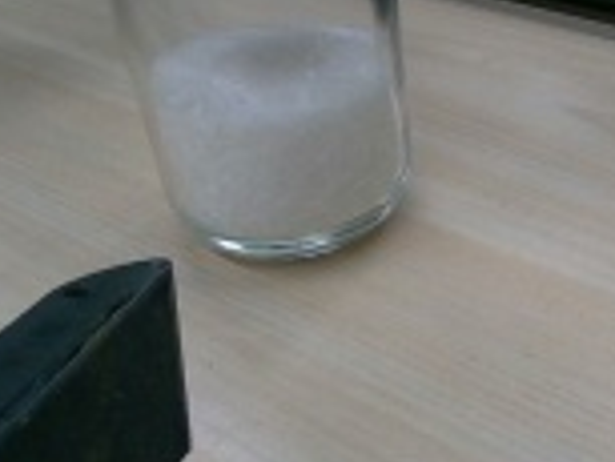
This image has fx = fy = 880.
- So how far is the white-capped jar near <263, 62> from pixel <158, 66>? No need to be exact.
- Just about 2 centimeters.
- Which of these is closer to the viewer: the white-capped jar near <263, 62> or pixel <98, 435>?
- I'd say pixel <98, 435>.
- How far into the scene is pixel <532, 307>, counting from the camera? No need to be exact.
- Close to 19 centimeters.
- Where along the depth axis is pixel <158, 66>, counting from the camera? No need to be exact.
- 18 centimeters.
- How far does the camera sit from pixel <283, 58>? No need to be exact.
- Roughly 17 centimeters.
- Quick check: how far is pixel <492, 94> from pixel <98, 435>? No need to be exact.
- Around 21 centimeters.
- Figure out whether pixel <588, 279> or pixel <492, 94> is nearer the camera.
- Pixel <588, 279>.
